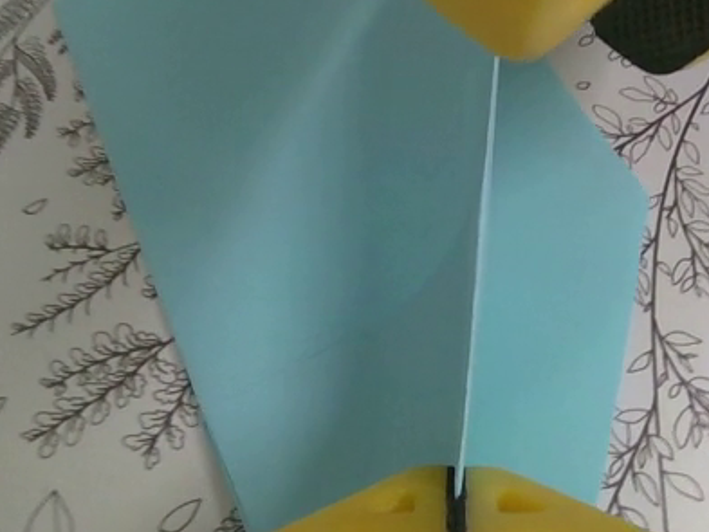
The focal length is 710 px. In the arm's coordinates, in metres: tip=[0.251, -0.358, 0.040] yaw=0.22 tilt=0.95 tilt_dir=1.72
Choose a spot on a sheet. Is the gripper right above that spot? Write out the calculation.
Sheet: pixel (311, 226)
Where the gripper would land: (443, 523)
Offset right in the picture ≈ -0.025 m
Offset up in the picture ≈ 0.053 m
Picture right, in the arm's axes = (cos(yaw), sin(yaw)) = (cos(0.22), sin(0.22)) = (0.976, 0.218)
Picture up, in the arm's axes = (-sin(yaw), cos(yaw)) = (-0.218, 0.976)
Move = offset right × picture right + offset up × picture up = -0.025 × (0.976, 0.218) + 0.053 × (-0.218, 0.976) = (-0.036, 0.046) m
Target = tip + move = (0.251, -0.358) + (-0.036, 0.046) = (0.215, -0.312) m
Length of the move = √((-0.036)² + 0.046²) = 0.058 m
Lined up (within 0.02 m)? 0.058 ≥ 0.02, so no
